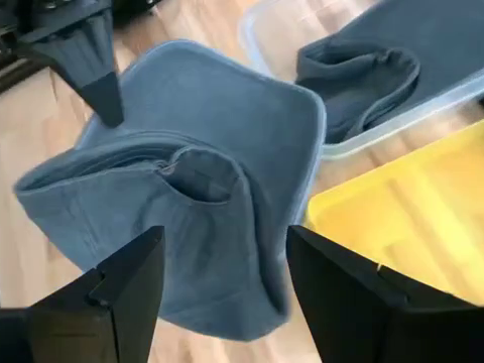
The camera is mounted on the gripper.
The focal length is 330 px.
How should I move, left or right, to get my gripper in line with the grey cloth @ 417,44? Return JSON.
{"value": "right"}
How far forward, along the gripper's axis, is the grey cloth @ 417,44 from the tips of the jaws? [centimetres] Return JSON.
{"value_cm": 28.7}
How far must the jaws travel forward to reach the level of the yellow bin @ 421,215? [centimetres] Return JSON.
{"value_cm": 24.7}
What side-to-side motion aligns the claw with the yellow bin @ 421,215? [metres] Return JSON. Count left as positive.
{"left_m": -0.249}
